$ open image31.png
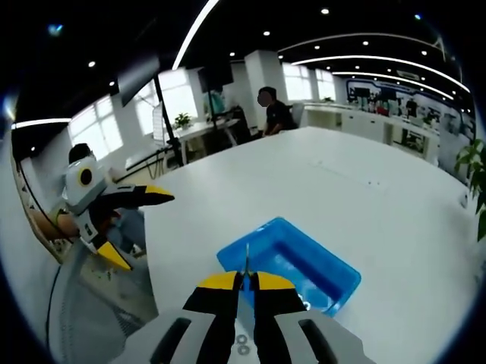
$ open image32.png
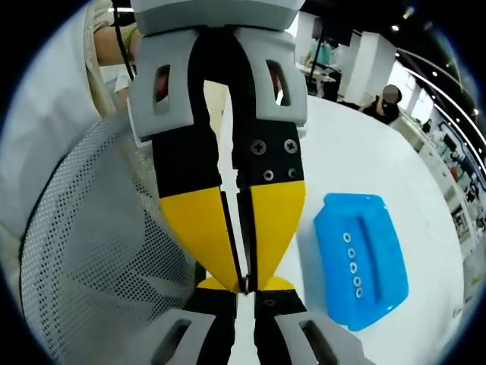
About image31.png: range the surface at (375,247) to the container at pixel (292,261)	16.2 cm
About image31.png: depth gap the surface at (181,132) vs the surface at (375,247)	205.7 cm
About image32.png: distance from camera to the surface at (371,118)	62.0 cm
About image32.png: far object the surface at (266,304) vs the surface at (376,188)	the surface at (376,188)
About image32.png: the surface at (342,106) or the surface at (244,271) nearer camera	the surface at (244,271)
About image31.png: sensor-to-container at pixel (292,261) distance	23.6 cm
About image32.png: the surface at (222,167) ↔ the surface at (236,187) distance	4.9 cm
